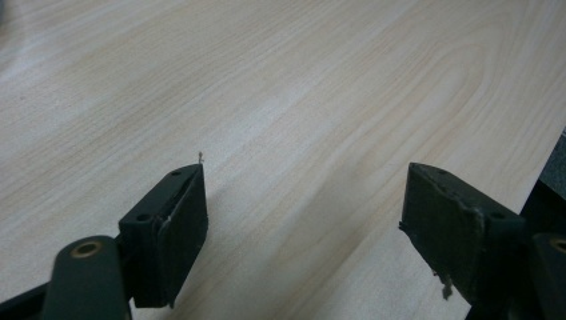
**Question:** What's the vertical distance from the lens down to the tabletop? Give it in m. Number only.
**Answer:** 0.113

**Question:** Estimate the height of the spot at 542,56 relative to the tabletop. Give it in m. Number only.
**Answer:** 0.000

